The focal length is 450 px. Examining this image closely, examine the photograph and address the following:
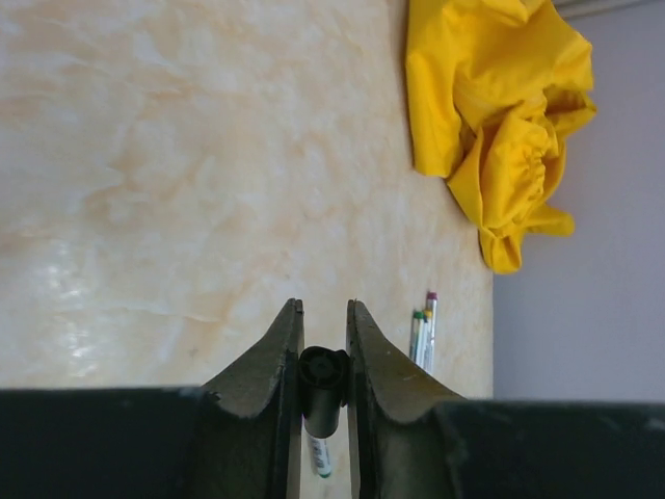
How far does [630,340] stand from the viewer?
685mm

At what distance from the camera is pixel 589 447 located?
0.032 m

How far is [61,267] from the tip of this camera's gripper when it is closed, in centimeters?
12.4

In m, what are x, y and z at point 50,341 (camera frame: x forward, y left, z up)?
(0.191, 0.122, -0.040)

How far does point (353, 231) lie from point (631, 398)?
60.6 cm

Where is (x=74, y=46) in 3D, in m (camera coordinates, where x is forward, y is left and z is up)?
(0.190, 0.111, 0.088)

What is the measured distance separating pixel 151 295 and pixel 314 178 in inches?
5.94

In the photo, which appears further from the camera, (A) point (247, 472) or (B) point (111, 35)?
(B) point (111, 35)

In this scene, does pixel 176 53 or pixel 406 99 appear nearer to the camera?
pixel 176 53

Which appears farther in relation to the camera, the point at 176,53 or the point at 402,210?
the point at 402,210

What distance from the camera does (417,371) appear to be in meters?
0.086

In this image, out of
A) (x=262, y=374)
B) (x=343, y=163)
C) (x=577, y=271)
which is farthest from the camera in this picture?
(x=577, y=271)

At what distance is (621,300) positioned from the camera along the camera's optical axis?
680 mm

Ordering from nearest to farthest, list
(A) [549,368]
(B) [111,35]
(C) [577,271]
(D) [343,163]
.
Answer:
(B) [111,35]
(D) [343,163]
(C) [577,271]
(A) [549,368]

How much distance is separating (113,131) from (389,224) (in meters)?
0.272

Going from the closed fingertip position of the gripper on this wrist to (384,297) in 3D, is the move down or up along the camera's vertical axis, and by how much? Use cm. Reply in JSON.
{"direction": "down", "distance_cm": 2.7}

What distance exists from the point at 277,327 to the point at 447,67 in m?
0.387

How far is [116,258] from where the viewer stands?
0.212 m

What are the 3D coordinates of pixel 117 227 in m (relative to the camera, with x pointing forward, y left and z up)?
(0.211, 0.102, 0.011)

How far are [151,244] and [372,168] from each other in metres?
0.222

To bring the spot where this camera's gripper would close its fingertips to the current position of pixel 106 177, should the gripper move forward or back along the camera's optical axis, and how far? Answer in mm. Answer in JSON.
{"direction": "forward", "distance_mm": 56}

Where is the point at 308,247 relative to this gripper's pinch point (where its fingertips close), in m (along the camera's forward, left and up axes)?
(0.182, 0.016, 0.021)

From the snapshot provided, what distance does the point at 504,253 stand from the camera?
2.142 feet

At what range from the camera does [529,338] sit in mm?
774

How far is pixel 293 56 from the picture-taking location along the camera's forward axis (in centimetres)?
30.4

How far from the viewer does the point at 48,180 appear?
7.29 inches

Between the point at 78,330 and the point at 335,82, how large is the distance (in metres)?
0.247
